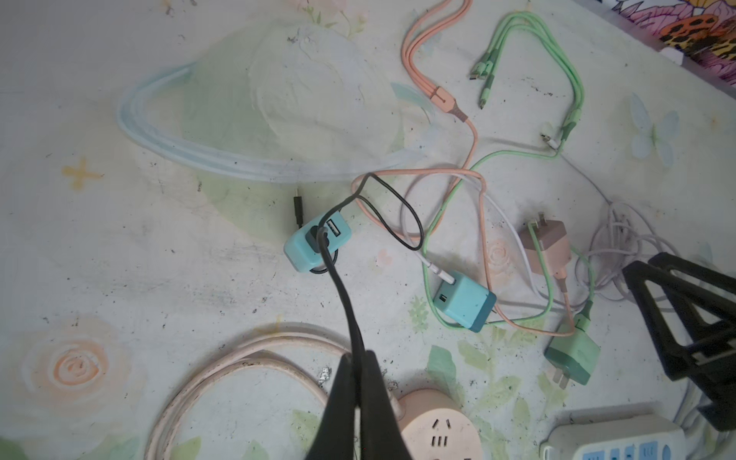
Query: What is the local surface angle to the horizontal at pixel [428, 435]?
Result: ~2°.
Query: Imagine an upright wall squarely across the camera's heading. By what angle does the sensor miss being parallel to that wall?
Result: ~73°.
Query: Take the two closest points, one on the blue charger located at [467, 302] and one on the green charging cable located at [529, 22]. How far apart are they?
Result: ~17.5 centimetres.
